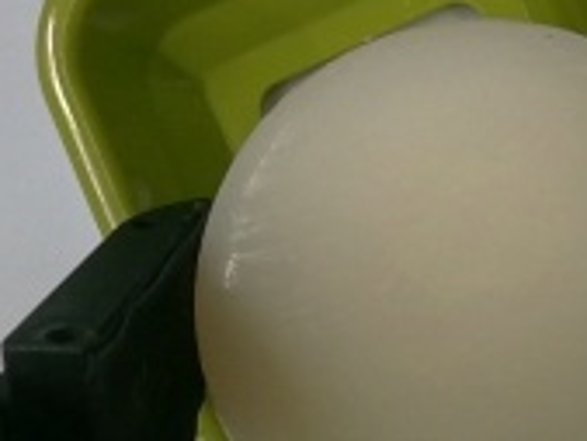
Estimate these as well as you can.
[request] Camera-wise, pixel 29,283 or pixel 213,217, which is closer?
[reply] pixel 213,217
[request] Does pixel 57,157 or pixel 362,435 sit farther from the camera?
[reply] pixel 57,157
[request] distance from pixel 494,109 to pixel 362,435, in centimetres? Leave out the unit.
[reply] 3.5
[request] Quick check: how far is pixel 57,157 from pixel 213,217, in centimetres? Leave out the unit.
[reply] 7.6
[request] Distance, pixel 29,283 to pixel 425,130, in centimetres? Leave out the unit.
[reply] 9.8
